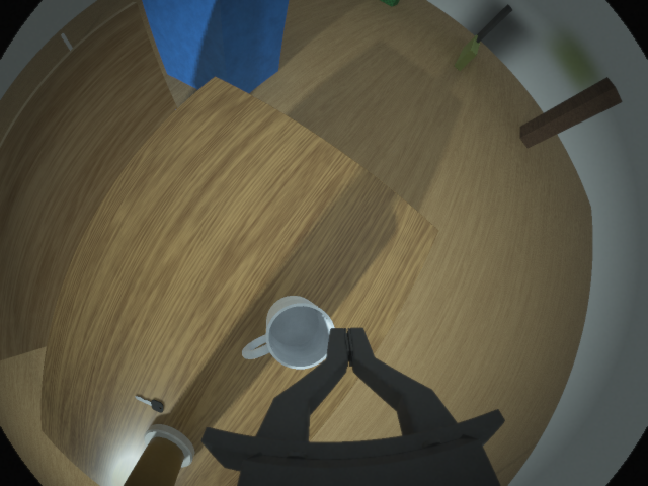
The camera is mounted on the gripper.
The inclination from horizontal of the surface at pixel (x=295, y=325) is 0°.
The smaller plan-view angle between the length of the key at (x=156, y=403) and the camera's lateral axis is 14°.
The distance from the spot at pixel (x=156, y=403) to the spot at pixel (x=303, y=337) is 269 mm.
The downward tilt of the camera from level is 75°.
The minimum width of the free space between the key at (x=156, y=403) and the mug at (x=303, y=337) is 191 mm.
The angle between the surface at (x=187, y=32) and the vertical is 0°.
